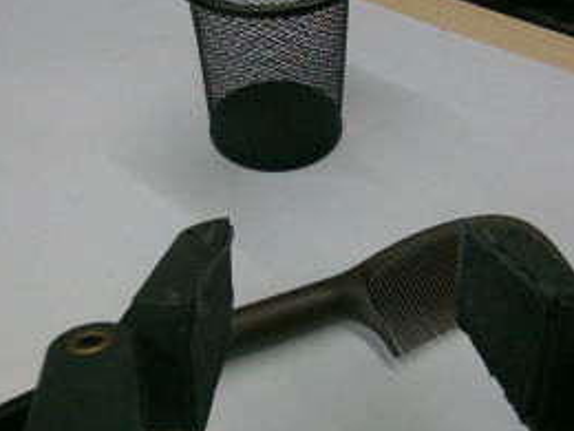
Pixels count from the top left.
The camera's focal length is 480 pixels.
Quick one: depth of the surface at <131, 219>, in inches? 10.2in or so.
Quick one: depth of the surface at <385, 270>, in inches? 8.7in or so.
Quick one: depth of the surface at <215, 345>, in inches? 3.1in or so.
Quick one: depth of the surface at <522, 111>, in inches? 12.3in or so.
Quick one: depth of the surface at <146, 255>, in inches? 9.6in or so.
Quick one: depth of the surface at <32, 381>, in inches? 7.9in or so.
